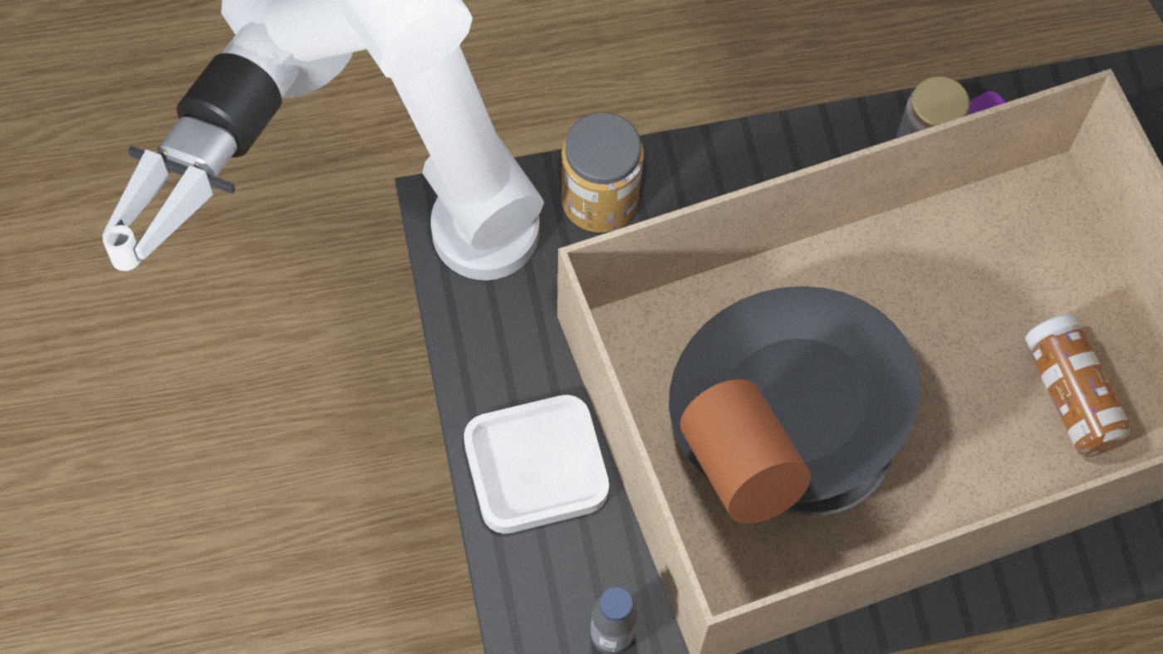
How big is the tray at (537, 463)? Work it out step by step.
Real size ≈ 13.1 cm
Endpoints: (474, 479), (599, 448)
Size in pixels = √((599 − 474)² + (479 − 448)²) = 129 px
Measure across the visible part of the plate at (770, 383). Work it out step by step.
Real size ≈ 24.8 cm
Endpoints: (680, 357), (912, 424)
Size in pixels = √((912 − 680)² + (424 − 357)²) = 241 px
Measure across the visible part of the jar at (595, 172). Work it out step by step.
Real size ≈ 8.2 cm
Endpoints: (561, 172), (641, 172)
Size in pixels = 641 − 561 = 80 px
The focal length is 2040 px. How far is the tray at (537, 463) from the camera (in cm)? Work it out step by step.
Depth = focal length × real size / size in pixels = 2040 × 13.1 / 129 = 207.2 cm
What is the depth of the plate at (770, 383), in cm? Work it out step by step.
Depth = focal length × real size / size in pixels = 2040 × 24.8 / 241 = 209.9 cm
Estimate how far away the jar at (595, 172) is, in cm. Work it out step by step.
Depth = focal length × real size / size in pixels = 2040 × 8.2 / 80 = 209.1 cm
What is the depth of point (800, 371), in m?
2.059
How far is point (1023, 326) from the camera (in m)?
2.154
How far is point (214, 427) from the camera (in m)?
2.737
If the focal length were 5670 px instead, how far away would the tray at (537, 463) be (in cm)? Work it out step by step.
Depth = focal length × real size / size in pixels = 5670 × 13.1 / 129 = 575.8 cm
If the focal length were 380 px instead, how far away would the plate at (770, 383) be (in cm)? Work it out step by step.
Depth = focal length × real size / size in pixels = 380 × 24.8 / 241 = 39.1 cm
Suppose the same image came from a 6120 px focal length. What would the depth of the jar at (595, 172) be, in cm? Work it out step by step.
Depth = focal length × real size / size in pixels = 6120 × 8.2 / 80 = 627.3 cm
